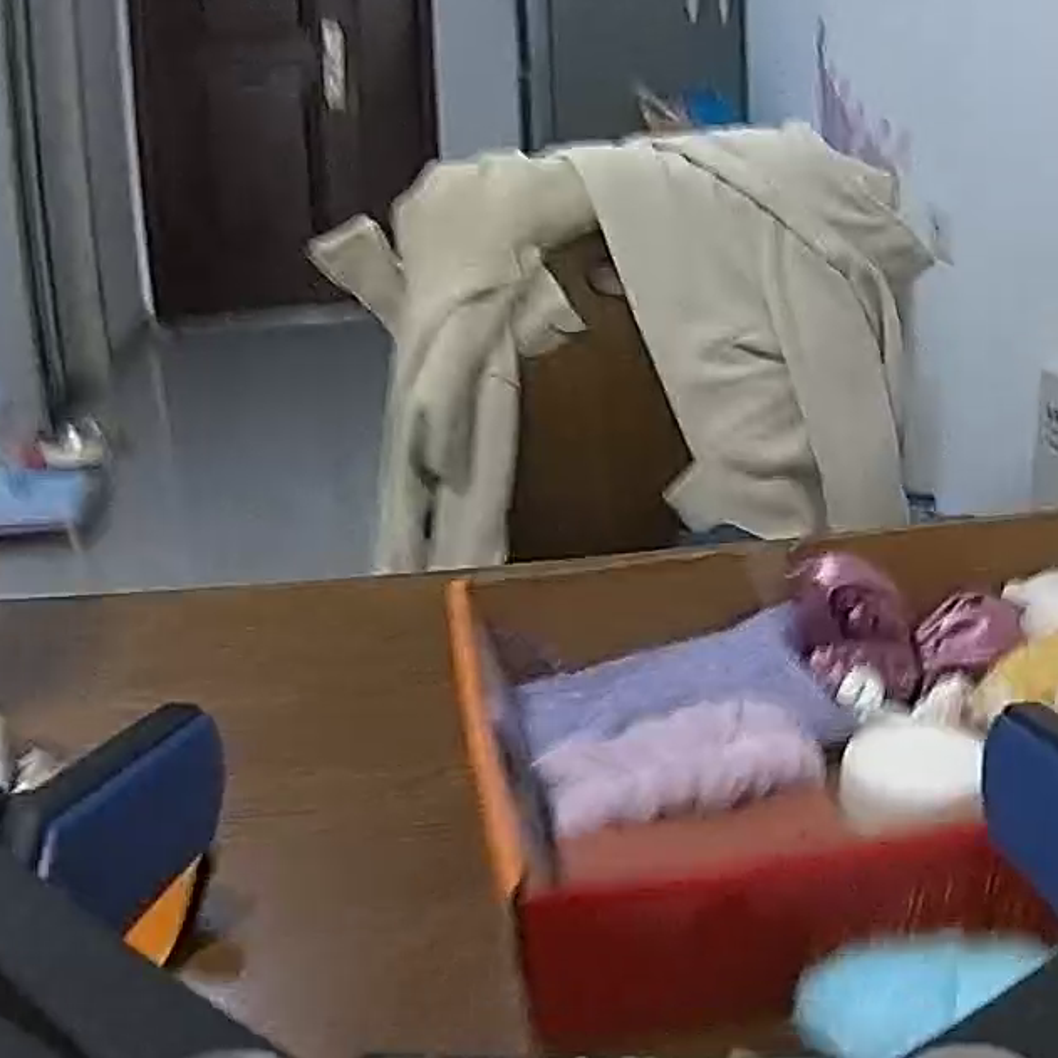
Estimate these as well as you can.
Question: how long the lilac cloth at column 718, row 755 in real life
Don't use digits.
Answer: ten centimetres

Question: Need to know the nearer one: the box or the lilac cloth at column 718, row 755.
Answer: the box

